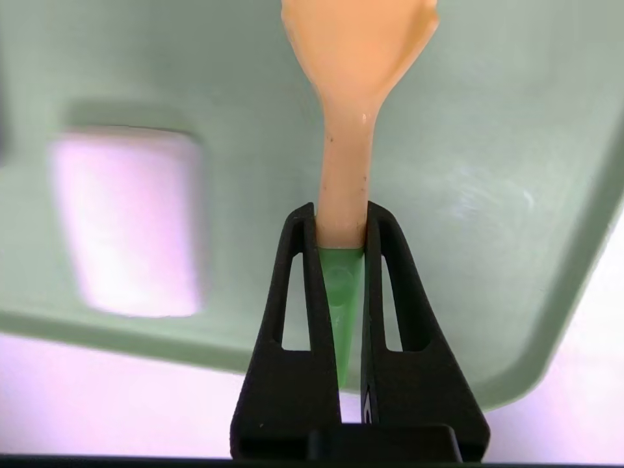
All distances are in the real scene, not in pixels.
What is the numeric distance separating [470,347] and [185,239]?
15.2 centimetres

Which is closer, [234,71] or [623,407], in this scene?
[234,71]

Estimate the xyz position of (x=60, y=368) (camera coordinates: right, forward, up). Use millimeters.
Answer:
(-162, 263, -87)

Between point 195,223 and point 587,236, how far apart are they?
6.73 inches

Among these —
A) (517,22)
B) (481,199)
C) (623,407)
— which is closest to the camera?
(517,22)

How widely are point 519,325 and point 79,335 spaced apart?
0.243 metres

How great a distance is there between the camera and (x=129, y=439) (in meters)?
0.284

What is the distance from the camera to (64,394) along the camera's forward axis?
0.273 metres

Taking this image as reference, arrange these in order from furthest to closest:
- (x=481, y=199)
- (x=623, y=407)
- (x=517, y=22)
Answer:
(x=623, y=407)
(x=481, y=199)
(x=517, y=22)

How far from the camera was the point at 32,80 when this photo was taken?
0.184m

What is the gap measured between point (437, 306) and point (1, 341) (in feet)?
0.873

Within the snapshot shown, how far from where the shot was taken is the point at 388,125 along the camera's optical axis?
177 mm

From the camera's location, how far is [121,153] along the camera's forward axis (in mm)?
165

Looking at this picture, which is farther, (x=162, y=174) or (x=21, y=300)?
(x=21, y=300)

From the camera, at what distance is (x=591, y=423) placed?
0.763 ft

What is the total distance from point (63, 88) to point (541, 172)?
0.690 feet

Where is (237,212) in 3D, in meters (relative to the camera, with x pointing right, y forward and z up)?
(-0.036, 0.200, 0.010)

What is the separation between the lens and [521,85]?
165 mm

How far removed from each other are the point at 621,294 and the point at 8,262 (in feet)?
1.034

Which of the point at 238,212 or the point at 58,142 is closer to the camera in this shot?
the point at 58,142

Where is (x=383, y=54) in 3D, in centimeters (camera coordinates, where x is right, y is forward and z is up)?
(1.8, 11.0, 4.6)

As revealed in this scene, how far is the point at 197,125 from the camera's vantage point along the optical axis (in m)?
0.185

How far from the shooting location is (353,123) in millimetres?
116
